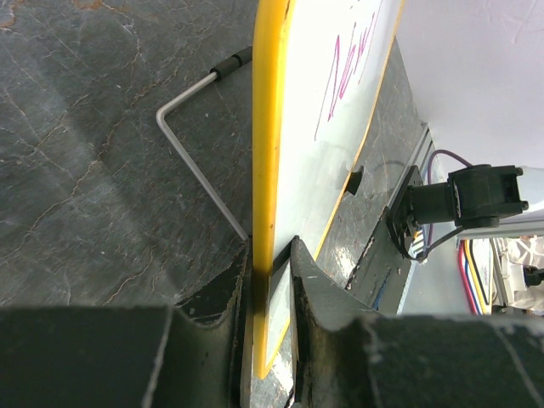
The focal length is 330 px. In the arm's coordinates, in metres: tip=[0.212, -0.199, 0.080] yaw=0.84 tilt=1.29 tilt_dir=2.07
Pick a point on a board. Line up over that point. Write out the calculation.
Board: at (321, 50)
Spot straight below the gripper: (174, 260)
Gap right in the picture ≈ -0.041 m, ignoring height (the point only appears right of the landing spot because of the viewpoint)
Gap up in the picture ≈ 0.049 m
Picture right, in the arm's axes = (cos(yaw), sin(yaw)) = (cos(0.84), sin(0.84)) = (0.667, 0.745)
Picture up, in the arm's axes = (-sin(yaw), cos(yaw)) = (-0.745, 0.667)
Move = gap right × picture right + gap up × picture up = -0.041 × (0.667, 0.745) + 0.049 × (-0.745, 0.667) = (-0.064, 0.002) m
Target = tip + move = (0.212, -0.199) + (-0.064, 0.002) = (0.148, -0.197) m
Length of the move = √((-0.064)² + 0.002²) = 0.064 m
Already lined up (within 0.02 m)? 0.064 ≥ 0.02, so no
